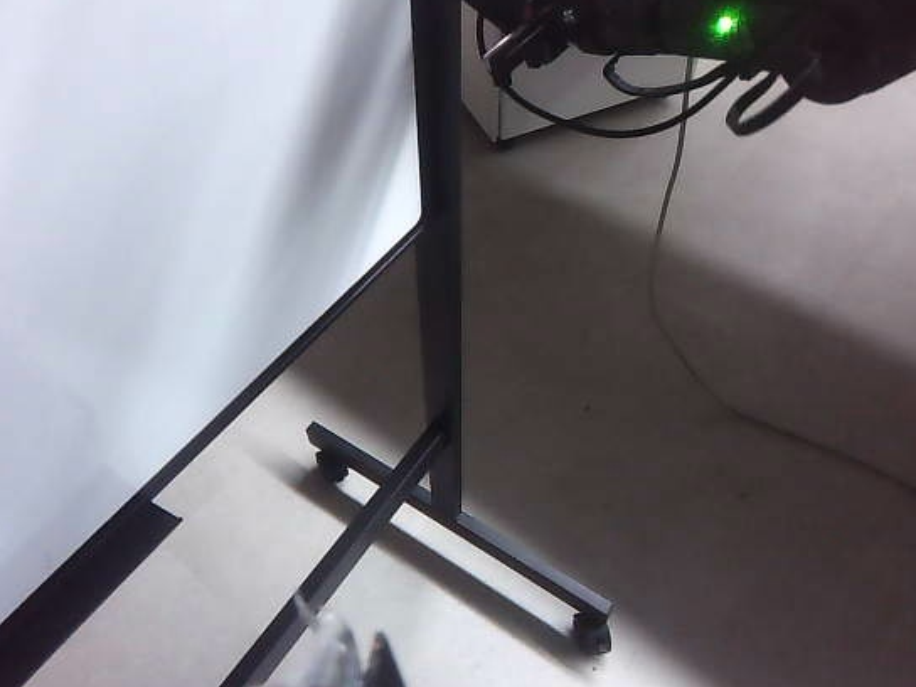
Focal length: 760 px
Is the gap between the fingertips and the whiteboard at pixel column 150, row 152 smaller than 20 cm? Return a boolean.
false

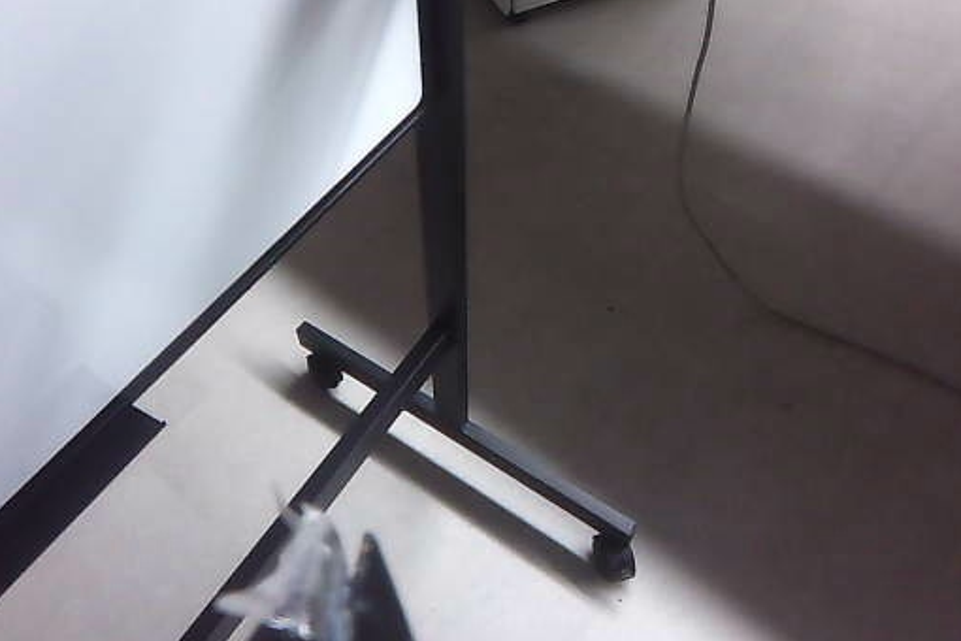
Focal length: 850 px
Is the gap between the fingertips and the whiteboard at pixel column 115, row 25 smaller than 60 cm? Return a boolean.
true

